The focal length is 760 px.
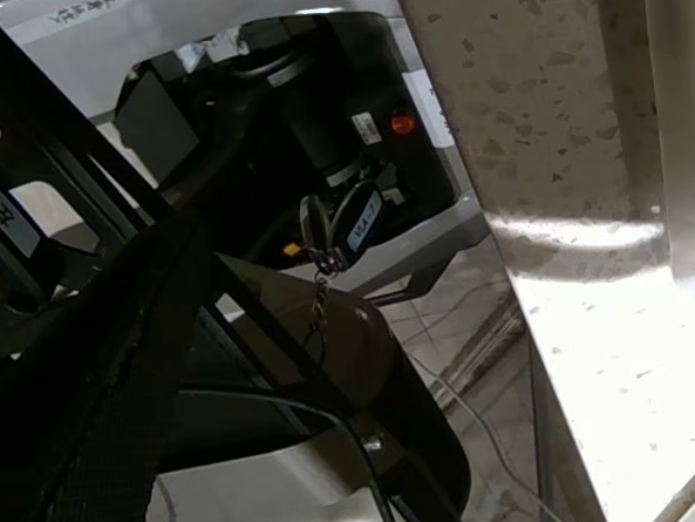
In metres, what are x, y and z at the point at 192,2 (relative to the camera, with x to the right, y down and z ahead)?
(-0.153, -0.259, 0.797)

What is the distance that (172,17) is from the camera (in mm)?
813

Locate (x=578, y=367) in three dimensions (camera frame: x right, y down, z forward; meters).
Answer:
(0.054, 0.025, 0.173)

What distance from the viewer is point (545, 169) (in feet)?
0.445

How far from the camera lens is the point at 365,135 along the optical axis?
90.0cm

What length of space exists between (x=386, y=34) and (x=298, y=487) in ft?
1.883

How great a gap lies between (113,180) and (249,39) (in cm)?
65.9

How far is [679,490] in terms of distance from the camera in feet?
0.675

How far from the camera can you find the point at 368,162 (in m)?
0.922

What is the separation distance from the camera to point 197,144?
96.5 cm

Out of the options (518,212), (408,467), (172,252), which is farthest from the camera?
(408,467)

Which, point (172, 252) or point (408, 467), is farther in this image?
point (408, 467)

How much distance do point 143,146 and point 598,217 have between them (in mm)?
897

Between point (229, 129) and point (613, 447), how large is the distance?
78.4 centimetres

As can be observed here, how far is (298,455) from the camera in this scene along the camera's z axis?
0.335 metres

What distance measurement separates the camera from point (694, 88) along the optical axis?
112 millimetres

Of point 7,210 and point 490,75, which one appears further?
point 7,210

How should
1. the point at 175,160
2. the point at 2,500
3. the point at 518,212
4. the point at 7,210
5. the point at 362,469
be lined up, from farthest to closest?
the point at 175,160
the point at 362,469
the point at 7,210
the point at 518,212
the point at 2,500

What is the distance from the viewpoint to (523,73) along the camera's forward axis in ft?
0.406

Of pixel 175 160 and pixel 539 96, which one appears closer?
pixel 539 96

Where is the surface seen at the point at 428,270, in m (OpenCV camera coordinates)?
(0.113, 0.014, 1.043)

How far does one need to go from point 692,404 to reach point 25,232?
8.14 inches
